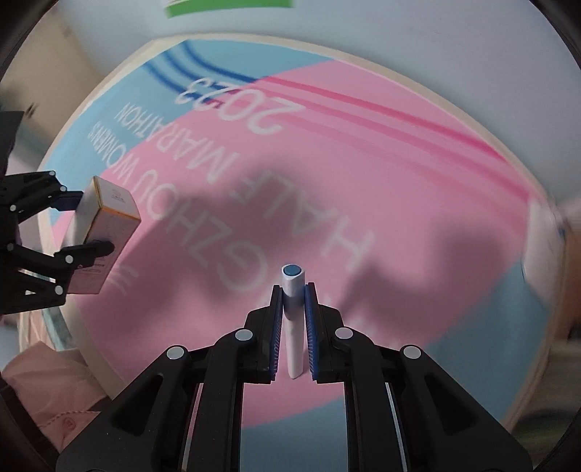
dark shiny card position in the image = Dark shiny card not visible.
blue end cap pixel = (292,270)
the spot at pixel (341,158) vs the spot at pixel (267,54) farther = The spot at pixel (267,54).
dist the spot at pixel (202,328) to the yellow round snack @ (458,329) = Can't see any yellow round snack.
